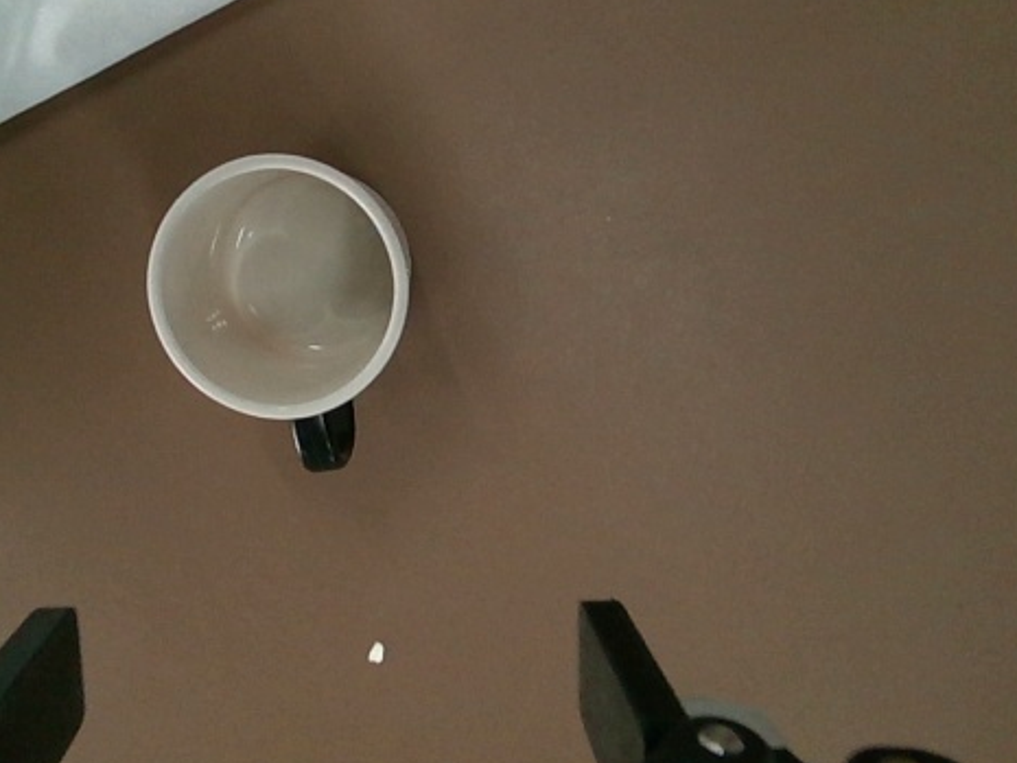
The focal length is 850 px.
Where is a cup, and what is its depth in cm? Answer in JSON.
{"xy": [278, 272], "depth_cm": 38.5}
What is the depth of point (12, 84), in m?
0.384
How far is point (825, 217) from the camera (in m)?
0.360
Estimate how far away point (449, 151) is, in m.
0.371
